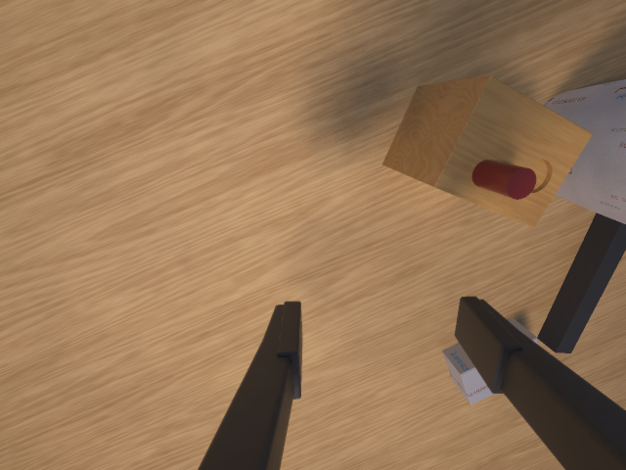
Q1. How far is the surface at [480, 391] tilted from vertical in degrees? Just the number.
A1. 90

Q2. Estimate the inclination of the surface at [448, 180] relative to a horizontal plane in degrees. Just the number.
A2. 0

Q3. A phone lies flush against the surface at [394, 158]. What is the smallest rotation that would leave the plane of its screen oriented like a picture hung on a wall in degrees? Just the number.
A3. 0

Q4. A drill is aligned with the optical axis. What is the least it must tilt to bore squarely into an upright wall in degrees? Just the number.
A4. 67

